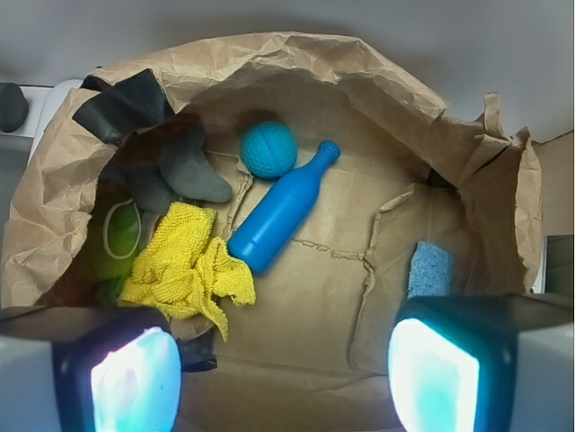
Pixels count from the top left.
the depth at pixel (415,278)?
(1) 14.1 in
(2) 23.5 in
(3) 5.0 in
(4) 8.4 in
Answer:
4
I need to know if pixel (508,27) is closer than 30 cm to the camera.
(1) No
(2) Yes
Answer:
2
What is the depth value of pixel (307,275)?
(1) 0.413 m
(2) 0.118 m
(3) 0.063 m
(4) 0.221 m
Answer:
4
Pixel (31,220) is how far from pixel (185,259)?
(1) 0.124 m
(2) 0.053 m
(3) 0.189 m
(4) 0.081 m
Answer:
4
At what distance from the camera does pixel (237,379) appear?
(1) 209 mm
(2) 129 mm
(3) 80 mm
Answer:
1
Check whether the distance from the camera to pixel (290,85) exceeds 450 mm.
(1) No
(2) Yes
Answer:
1
